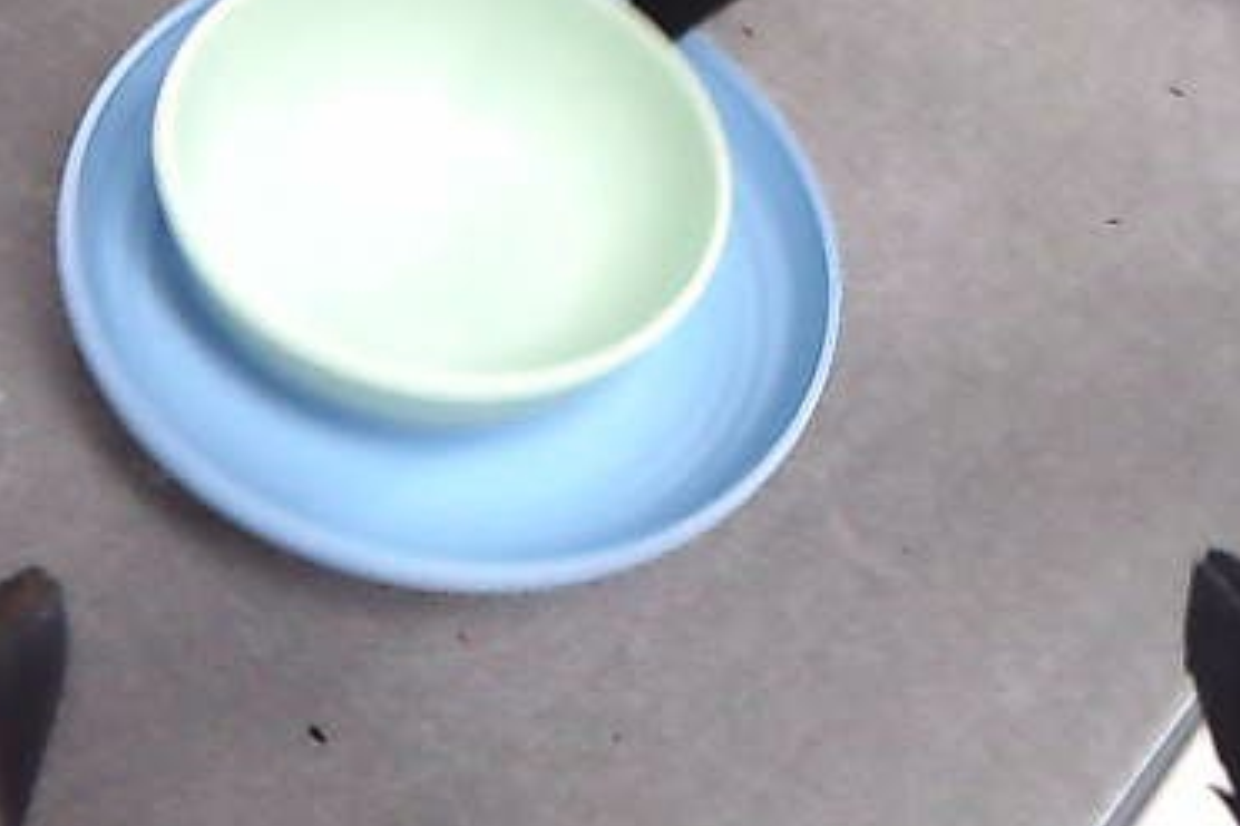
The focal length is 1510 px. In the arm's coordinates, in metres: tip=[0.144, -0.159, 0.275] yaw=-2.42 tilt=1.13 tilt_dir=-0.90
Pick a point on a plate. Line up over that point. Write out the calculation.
Plate: pixel (506, 486)
Going straight down, the gripper lands: below the image
Gap right in the image ~ -0.013 m
Gap up in the image ~ 0.164 m
Image right, in the arm's axes = (cos(yaw), sin(yaw)) = (cos(-2.42), sin(-2.42)) = (-0.751, -0.661)
Image up, in the arm's axes = (-sin(yaw), cos(yaw)) = (0.661, -0.751)
Move = gap right * image right + gap up * image up = -0.013 * (-0.751, -0.661) + 0.164 * (0.661, -0.751) = (0.118, -0.115) m
New position = tip + move = (0.144, -0.159) + (0.118, -0.115) = (0.262, -0.274) m
Distance to move = sqrt(0.118**2 + (-0.115)**2) = 0.165 m
Already lined up (within 0.02 m)? 0.165 >= 0.02, so no
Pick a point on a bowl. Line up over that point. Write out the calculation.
Bowl: pixel (436, 162)
Going straight down, the gripper lands: below the image
Gap right in the image ~ -0.039 m
Gap up in the image ~ 0.261 m
Image right, in the arm's axes = (cos(yaw), sin(yaw)) = (cos(-2.42), sin(-2.42)) = (-0.751, -0.661)
Image up, in the arm's axes = (-sin(yaw), cos(yaw)) = (0.661, -0.751)
Move = gap right * image right + gap up * image up = -0.039 * (-0.751, -0.661) + 0.261 * (0.661, -0.751) = (0.202, -0.170) m
New position = tip + move = (0.144, -0.159) + (0.202, -0.170) = (0.346, -0.329) m
Distance to move = sqrt(0.202**2 + (-0.170)**2) = 0.264 m
Already lined up (within 0.02 m)? 0.264 >= 0.02, so no
